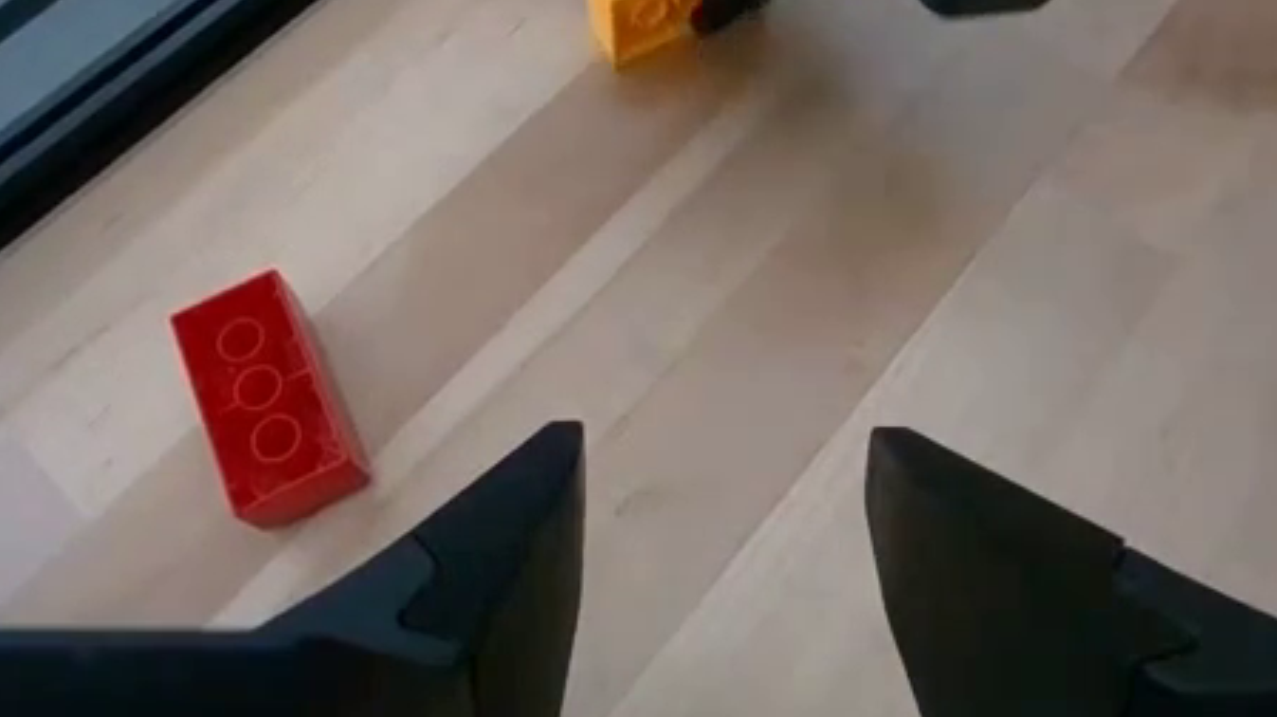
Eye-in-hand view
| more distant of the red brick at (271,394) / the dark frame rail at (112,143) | dark frame rail |
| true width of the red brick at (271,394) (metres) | 0.04 |
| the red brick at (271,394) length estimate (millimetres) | 67 |
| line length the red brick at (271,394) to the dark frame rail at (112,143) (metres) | 0.12 |
